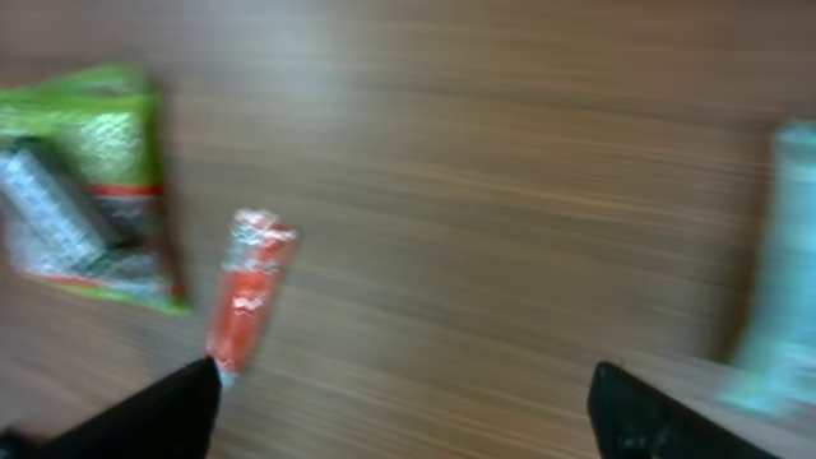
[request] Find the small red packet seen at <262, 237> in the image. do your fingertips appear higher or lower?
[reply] Lower
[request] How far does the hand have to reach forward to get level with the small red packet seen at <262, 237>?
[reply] Approx. 17.6 centimeters
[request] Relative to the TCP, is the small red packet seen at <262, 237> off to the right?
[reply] No
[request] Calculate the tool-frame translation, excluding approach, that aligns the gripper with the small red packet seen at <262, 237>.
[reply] Left by 9.6 centimeters, down by 4.9 centimeters
